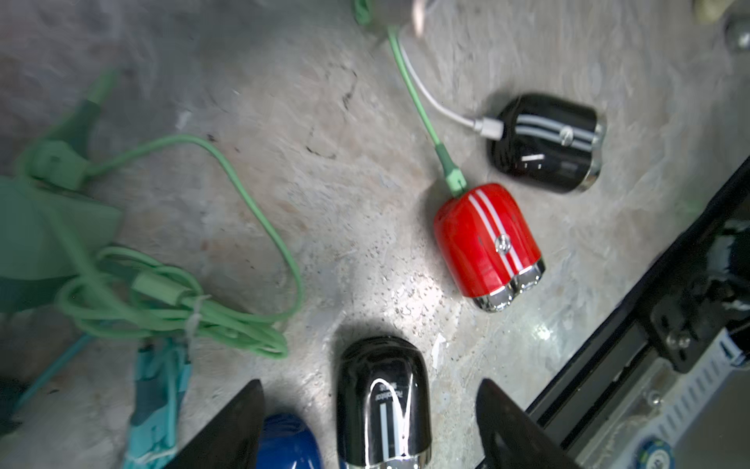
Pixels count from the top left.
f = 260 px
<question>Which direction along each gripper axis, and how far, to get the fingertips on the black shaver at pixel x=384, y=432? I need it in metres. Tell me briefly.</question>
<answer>It's 0.007 m right, 0.061 m down and 0.019 m forward.</answer>
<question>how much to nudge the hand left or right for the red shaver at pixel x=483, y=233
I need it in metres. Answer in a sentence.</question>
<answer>Measured sideways from the fingers, the position of the red shaver at pixel x=483, y=233 is 0.066 m right.</answer>
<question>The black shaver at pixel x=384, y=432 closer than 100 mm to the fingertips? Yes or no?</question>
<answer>Yes.</answer>
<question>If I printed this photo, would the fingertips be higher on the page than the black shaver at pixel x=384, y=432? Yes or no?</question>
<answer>Yes.</answer>
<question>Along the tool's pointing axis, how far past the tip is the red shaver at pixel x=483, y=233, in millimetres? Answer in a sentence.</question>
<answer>Looking down the gripper's axis, the fingertips are behind the red shaver at pixel x=483, y=233 by 76 mm.</answer>
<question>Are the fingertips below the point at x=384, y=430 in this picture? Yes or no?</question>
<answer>No.</answer>
